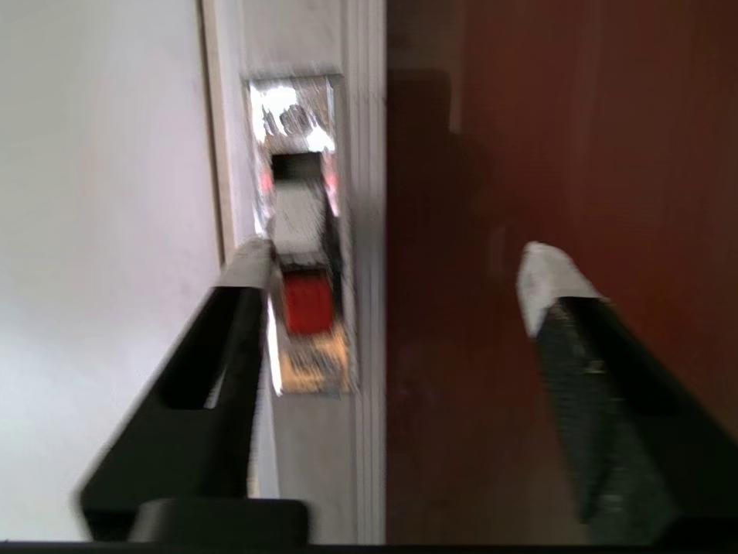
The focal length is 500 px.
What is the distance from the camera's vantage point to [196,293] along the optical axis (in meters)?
0.478

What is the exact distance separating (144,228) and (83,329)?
13.8cm

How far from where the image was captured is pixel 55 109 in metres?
0.446

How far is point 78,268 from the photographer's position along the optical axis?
1.619 feet

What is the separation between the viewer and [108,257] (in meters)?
0.484

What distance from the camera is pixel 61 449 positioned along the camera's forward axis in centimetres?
56.1

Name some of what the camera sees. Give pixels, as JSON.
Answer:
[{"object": "small red latch", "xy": [308, 302]}]

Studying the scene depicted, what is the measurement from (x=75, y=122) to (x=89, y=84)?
0.038 metres

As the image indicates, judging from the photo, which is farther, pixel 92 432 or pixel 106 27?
pixel 92 432

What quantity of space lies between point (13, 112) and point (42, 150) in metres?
0.041

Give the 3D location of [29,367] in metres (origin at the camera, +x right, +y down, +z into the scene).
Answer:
(-0.374, 0.100, 0.539)

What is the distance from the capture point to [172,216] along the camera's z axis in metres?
0.460

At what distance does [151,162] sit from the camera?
0.446 m

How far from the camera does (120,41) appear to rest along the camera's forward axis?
41.6cm

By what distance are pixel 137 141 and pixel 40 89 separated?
10.1 cm

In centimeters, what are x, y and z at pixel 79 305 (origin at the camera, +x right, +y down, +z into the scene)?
(-29.8, 2.9, 50.6)

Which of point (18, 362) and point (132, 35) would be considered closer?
point (132, 35)
